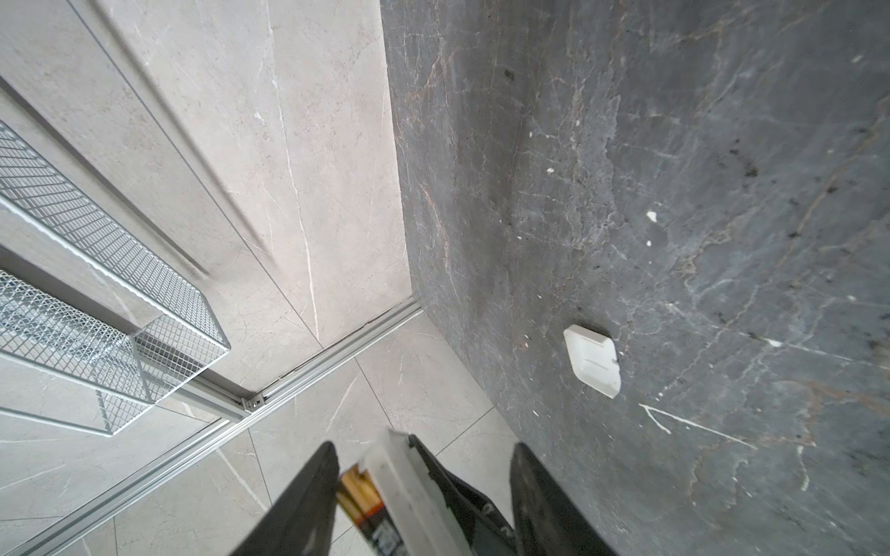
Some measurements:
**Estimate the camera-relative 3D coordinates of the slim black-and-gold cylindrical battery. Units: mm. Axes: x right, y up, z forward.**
(-16, -50, 77)

